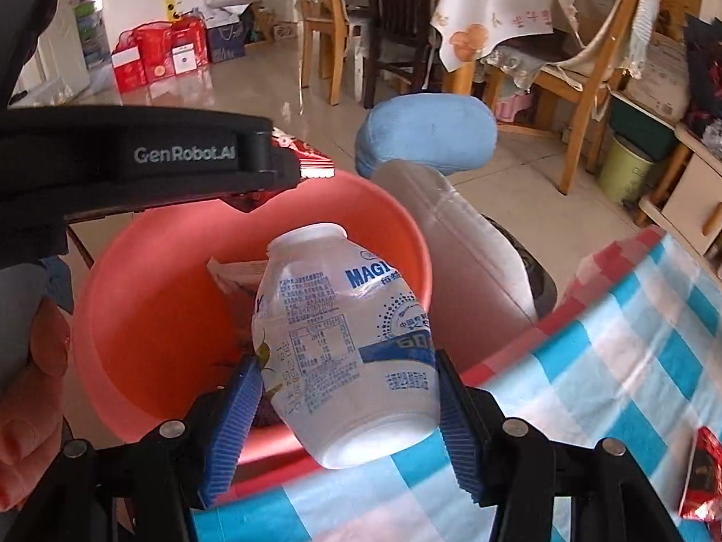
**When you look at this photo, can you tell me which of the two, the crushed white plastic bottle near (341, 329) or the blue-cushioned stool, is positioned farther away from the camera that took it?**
the blue-cushioned stool

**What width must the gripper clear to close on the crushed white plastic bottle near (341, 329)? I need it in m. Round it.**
around 0.06 m

